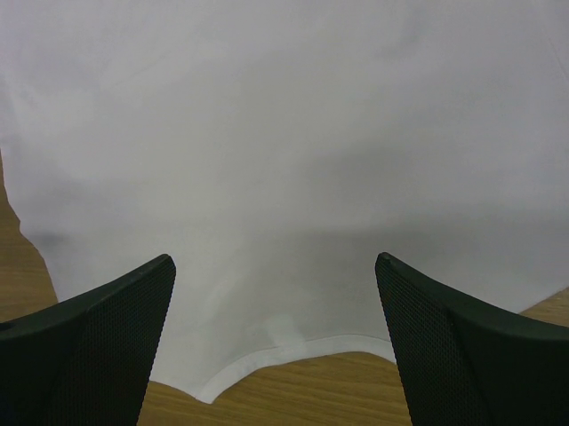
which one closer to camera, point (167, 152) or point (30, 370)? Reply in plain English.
From the camera's viewpoint, the closer of point (167, 152) and point (30, 370) is point (30, 370).
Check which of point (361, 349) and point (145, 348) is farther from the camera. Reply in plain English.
Ranking point (361, 349) and point (145, 348) by depth, the farther comes out as point (361, 349).
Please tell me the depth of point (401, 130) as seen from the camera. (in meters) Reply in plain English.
Point (401, 130) is at a depth of 0.192 m.
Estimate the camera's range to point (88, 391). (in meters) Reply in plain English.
The distance between the lens and point (88, 391) is 0.085 m.
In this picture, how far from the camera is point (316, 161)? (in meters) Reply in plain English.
Point (316, 161) has a depth from the camera of 0.216 m.
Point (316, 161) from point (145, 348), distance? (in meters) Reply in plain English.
The estimated distance from point (145, 348) to point (316, 161) is 0.142 m.
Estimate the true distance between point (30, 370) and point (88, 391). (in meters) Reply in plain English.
The 3D distance between point (30, 370) and point (88, 391) comes to 0.023 m.
